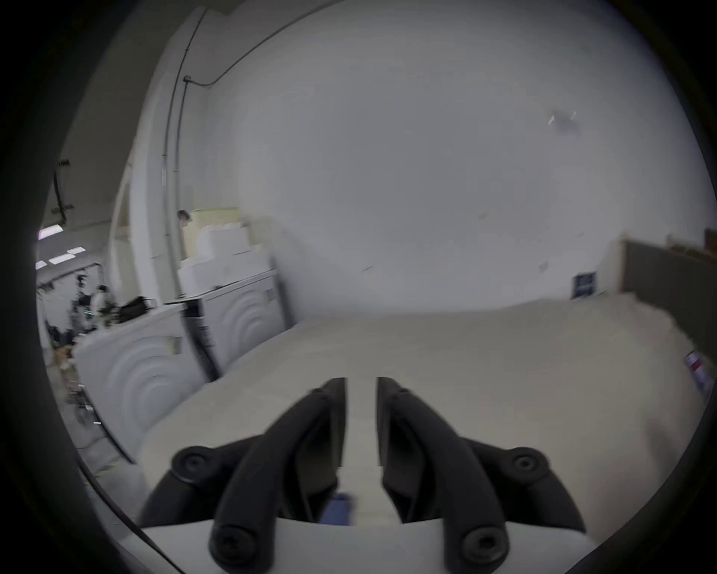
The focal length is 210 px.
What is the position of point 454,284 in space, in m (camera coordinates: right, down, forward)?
(0.504, -0.019, 1.048)

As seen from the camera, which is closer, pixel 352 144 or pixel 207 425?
pixel 207 425

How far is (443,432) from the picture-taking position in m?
0.060

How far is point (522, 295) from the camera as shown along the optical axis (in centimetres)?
91.7

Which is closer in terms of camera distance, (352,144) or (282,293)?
(352,144)

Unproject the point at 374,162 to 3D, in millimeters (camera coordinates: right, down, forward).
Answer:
(84, -689, 1036)

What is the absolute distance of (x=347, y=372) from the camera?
70.8cm

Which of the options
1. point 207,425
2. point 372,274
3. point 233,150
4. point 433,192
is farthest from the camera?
point 233,150

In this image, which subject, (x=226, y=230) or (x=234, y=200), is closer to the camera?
(x=226, y=230)

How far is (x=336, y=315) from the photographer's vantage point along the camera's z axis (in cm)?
134.2

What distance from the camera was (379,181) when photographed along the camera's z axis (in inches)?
41.59

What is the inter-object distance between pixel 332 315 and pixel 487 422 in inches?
43.44

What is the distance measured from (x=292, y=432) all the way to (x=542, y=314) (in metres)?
1.174

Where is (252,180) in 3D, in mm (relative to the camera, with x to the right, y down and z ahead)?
(-823, -824, 1365)

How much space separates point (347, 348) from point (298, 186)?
1033 millimetres

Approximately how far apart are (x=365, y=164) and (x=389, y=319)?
0.875 metres

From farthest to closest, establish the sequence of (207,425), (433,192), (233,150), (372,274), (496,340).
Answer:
(233,150) → (372,274) → (433,192) → (496,340) → (207,425)

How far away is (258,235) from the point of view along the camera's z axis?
145.4cm

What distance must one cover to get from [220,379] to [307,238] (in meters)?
0.948

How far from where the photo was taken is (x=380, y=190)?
1.069m

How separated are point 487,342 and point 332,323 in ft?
2.705

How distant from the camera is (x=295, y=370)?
761 mm

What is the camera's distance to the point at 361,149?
103.7 centimetres
